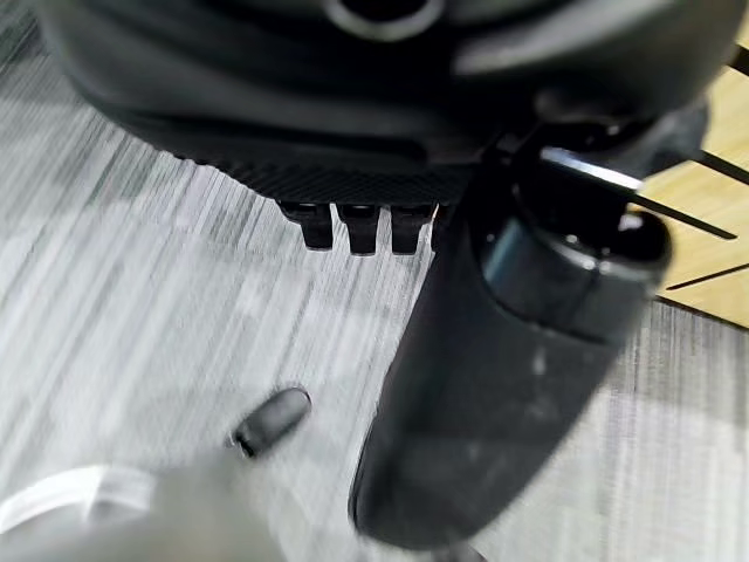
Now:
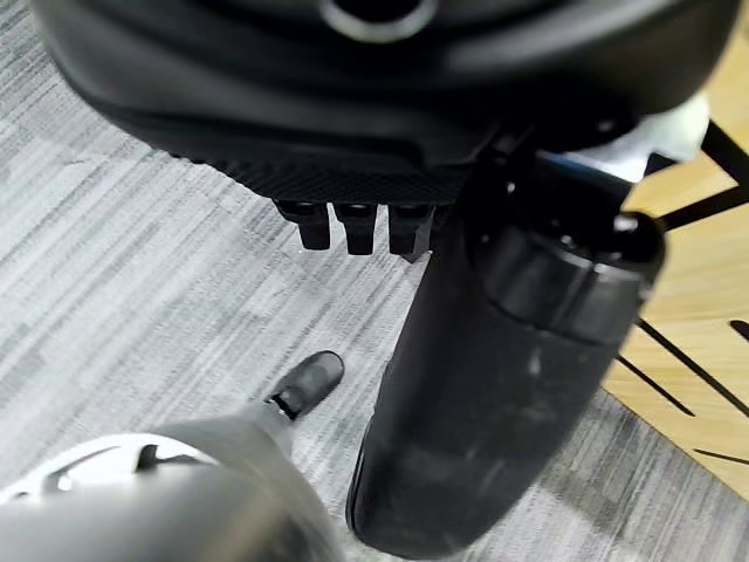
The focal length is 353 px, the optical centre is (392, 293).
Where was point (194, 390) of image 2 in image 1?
[212, 400]
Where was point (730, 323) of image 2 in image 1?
hidden
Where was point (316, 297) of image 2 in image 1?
[294, 279]
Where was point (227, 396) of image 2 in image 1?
[245, 394]
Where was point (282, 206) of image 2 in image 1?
on the gripper
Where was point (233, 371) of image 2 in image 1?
[242, 370]
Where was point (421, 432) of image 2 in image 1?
on the gripper
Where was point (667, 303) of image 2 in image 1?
hidden
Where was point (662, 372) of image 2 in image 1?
hidden
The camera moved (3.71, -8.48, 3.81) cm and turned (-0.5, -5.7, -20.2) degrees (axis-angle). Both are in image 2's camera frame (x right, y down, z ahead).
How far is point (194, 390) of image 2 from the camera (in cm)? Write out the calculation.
Match in image 1: (212, 400)
Lens distortion: small
Without the rotation = (212, 400) rotated by (0.5, 5.7, 20.2) degrees = (230, 332)
Disparity in y = 332 - 390 = -58 px
Pixels from centre = 332 - 293 = 39 px
Depth = (focal length * move down - pixels from centre * move ahead) / disparity = (353 * (-8.48) - 39 * 3.81) / (-58) = (-2993.44 - 148.59) / (-58) = -3142.03 / (-58) = 54.2 cm
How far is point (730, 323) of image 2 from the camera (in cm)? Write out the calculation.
Match in image 1: hidden, so can't triangulate
Depth by eye ~ 31.1 cm
